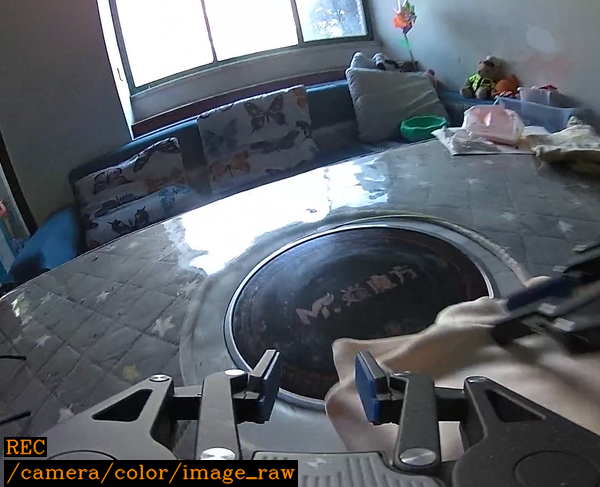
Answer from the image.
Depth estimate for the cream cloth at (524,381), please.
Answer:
0.16 m
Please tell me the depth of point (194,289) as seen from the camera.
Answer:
0.35 m
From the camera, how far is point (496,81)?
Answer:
1.66 m
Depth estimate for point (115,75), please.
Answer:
1.62 m
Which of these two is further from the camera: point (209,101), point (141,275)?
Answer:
Point (209,101)
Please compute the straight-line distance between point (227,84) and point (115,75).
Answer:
0.88 m
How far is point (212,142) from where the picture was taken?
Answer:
1.71 m
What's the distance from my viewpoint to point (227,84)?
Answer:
2.30 m
